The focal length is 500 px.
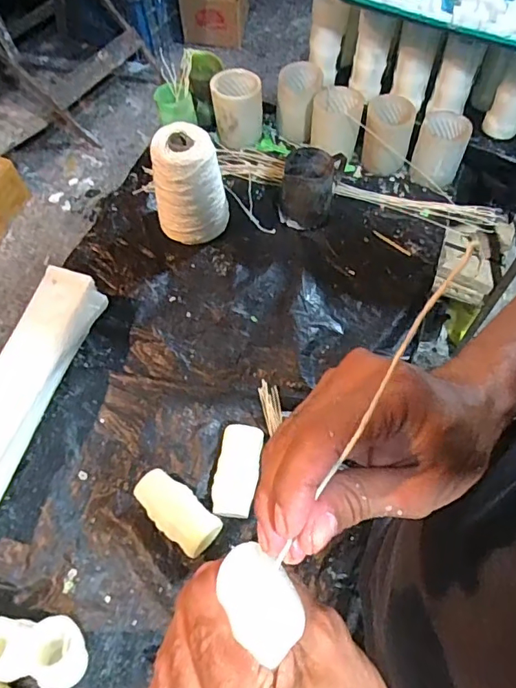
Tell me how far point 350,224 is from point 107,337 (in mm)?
464

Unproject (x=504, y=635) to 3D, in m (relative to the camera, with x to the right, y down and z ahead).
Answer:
(0.122, 0.143, 0.241)

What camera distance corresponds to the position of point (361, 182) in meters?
0.96

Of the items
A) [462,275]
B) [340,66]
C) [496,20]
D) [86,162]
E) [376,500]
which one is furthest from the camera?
[86,162]

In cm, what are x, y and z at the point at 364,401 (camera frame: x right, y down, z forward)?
(4.6, 2.4, 21.2)

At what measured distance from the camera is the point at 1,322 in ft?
5.89

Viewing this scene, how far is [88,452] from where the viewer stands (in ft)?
2.45

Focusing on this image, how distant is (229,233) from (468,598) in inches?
29.33

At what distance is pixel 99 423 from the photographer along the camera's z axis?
76.6 centimetres

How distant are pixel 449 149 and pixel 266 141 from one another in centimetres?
36.2

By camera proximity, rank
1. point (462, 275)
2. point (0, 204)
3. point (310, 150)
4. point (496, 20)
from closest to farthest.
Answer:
point (496, 20), point (310, 150), point (462, 275), point (0, 204)

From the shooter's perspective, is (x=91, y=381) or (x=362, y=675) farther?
(x=91, y=381)

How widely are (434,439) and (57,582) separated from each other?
0.61 meters

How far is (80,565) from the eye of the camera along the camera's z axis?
26.68 inches

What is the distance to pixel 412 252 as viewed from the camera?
0.87 m

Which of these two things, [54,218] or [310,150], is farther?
[54,218]

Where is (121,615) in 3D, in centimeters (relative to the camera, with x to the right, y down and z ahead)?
(-16.5, 33.3, 65.0)

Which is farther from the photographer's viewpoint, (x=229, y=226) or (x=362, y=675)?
(x=229, y=226)

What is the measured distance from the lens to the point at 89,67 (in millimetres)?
2179

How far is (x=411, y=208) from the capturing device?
912 mm

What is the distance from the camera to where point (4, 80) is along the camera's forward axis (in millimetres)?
2387

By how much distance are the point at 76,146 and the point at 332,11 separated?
1.69 metres

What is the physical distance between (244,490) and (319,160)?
22.21 inches
